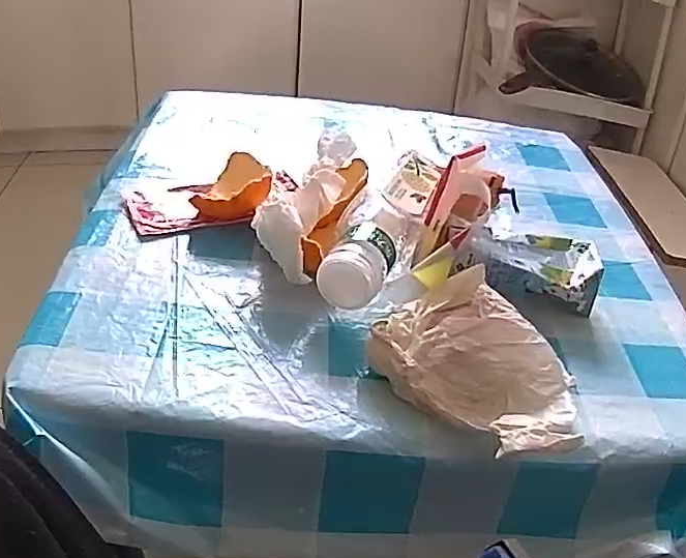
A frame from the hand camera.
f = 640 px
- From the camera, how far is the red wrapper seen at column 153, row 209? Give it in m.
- Around 0.498 m
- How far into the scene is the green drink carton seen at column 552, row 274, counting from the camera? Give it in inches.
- Around 17.6 in
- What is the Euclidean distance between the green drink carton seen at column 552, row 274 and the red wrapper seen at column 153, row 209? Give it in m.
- Around 0.312 m
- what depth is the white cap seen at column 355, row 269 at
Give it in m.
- Around 0.399 m
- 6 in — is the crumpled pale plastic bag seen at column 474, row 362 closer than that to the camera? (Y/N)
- N
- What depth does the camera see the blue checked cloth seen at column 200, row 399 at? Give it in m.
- Around 0.342 m
